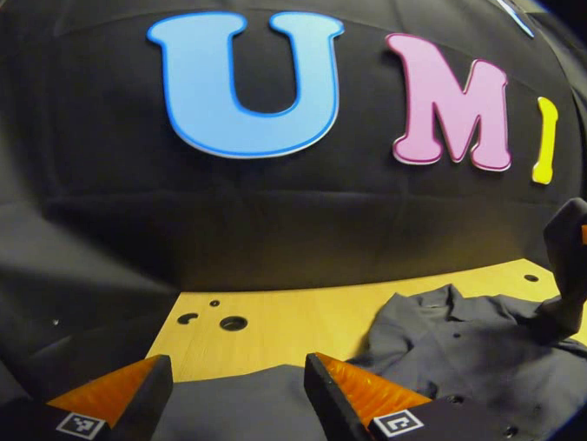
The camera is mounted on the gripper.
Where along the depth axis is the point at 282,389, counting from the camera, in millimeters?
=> ~306 millimeters
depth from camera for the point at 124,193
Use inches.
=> ~16.4 inches
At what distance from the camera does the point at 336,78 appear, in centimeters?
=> ~42.2 centimeters
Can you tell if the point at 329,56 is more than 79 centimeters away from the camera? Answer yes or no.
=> no
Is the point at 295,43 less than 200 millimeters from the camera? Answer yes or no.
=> no
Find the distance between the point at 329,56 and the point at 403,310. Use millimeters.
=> ~552 millimeters
